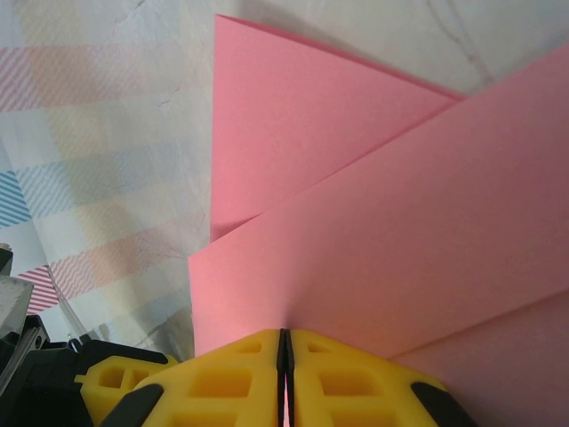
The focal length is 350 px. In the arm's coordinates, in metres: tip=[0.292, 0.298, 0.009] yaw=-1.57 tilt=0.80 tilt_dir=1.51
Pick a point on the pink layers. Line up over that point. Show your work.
Pink layers: at (400, 214)
Going straight down, the gripper lands at: (293, 340)
Error right in the image ≈ 0.027 m
Error up in the image ≈ 0.046 m
Image right, in the arm's axes = (cos(yaw), sin(yaw)) = (cos(-1.57), sin(-1.57)) = (0.001, -1.000)
Image up, in the arm's axes = (-sin(yaw), cos(yaw)) = (1.000, 0.001)
Move = error right * image right + error up * image up = 0.027 * (0.001, -1.000) + 0.046 * (1.000, 0.001) = (0.046, -0.027) m
Target = tip + move = (0.292, 0.298) + (0.046, -0.027) = (0.338, 0.271) m
Distance to move = sqrt(0.046^2 + (-0.027)^2) = 0.053 m
Lined up before moving (within 0.02 m)? 0.053 >= 0.02, so no
